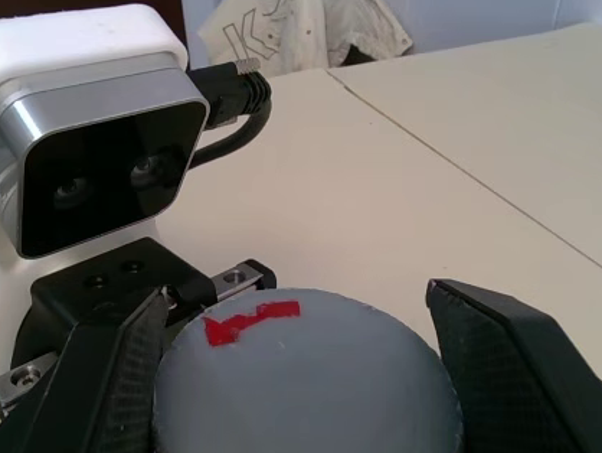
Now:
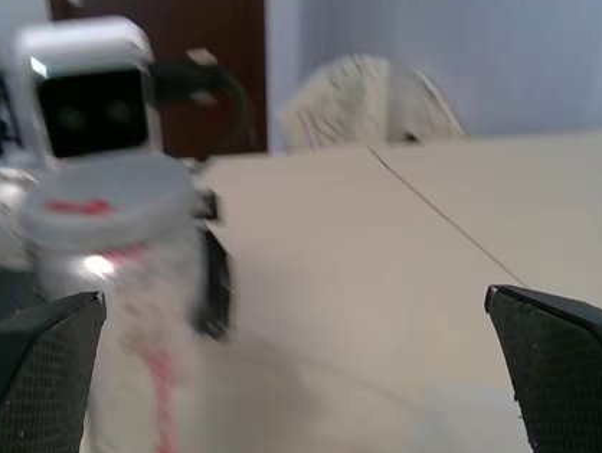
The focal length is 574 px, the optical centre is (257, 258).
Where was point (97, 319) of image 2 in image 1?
on the gripper
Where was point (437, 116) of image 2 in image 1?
[379, 22]
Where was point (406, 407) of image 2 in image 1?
out of view
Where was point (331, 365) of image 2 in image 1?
hidden
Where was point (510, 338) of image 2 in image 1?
on the gripper
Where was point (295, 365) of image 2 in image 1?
hidden
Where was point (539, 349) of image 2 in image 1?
on the gripper
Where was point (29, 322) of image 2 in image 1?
on the gripper
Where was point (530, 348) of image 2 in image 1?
on the gripper
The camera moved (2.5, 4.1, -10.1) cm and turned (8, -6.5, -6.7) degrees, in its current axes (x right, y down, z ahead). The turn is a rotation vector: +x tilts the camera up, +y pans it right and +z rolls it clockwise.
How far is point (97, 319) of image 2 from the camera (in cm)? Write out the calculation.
In image 1: it moves with the camera, so can't triangulate
Depth ~ 9.8 cm
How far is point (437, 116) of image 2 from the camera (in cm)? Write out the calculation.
In image 1: (379, 22)
Lens distortion: small
Without the rotation = (379, 22) rotated by (-8, 6.5, 6.7) degrees = (464, 124)
Disparity in x = 464 - 437 = 27 px
Pixels from centre = 464 - 257 = 207 px
Depth = (focal length * move right - pixels from centre * move ahead) / disparity = (574 * 2.5 - 207 * (-10.1)) / 27 = (1435 - (-2090.7)) / 27 = 3525.7 / 27 = 130.6 cm
